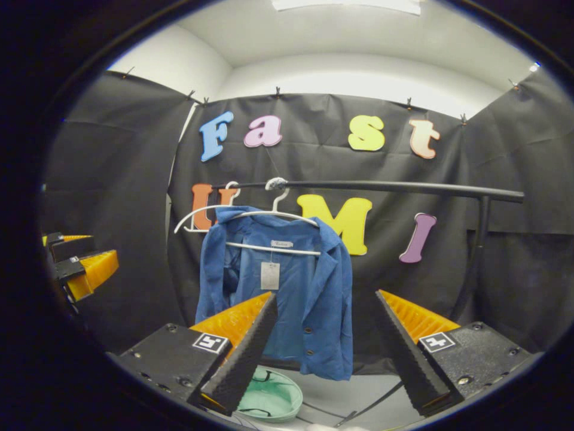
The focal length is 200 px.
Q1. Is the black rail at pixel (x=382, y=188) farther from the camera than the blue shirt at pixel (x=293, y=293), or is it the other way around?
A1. The blue shirt lies farther out.

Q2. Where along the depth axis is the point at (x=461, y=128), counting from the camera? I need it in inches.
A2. 27.7in, roughly.

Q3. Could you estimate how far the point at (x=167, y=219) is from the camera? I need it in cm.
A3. About 97.2cm from the camera.

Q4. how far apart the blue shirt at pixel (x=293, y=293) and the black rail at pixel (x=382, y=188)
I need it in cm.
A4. Approximately 37.9cm.

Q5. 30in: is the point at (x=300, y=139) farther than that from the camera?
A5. yes

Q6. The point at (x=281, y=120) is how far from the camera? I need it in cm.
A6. 92.1cm.

